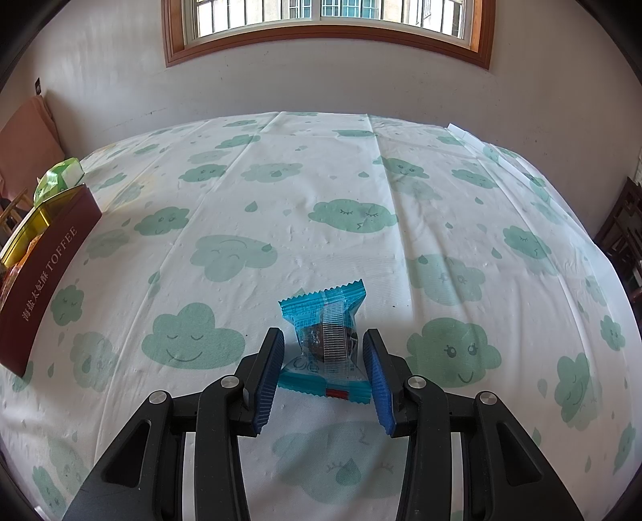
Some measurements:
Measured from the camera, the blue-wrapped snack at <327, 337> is 0.102 metres away.
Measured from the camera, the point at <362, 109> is 0.909 metres away.
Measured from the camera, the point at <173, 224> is 0.194 metres away.
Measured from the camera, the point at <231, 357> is 0.122 metres away.
